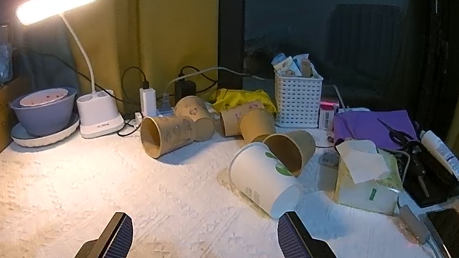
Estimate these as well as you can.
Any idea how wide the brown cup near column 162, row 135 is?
6.1 cm
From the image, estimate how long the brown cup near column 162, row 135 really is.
10.2 cm
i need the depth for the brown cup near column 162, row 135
41.9 cm
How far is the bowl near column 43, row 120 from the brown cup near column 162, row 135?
27.8 cm
